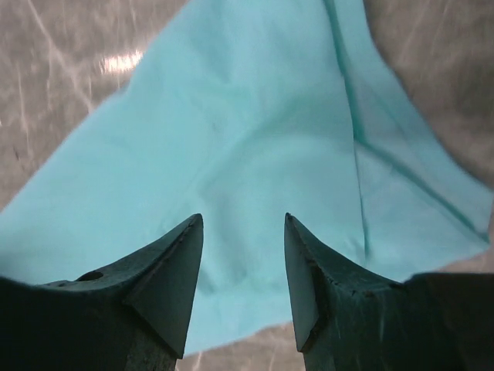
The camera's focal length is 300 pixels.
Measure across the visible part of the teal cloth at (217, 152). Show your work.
Real size: about 26.1 cm
Edges: (171, 22), (278, 322)
Size in the image = sqrt((278 - 171)^2 + (322 - 22)^2) = 319 px
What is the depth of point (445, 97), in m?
0.178
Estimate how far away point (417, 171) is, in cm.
20.0
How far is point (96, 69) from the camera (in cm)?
21.3
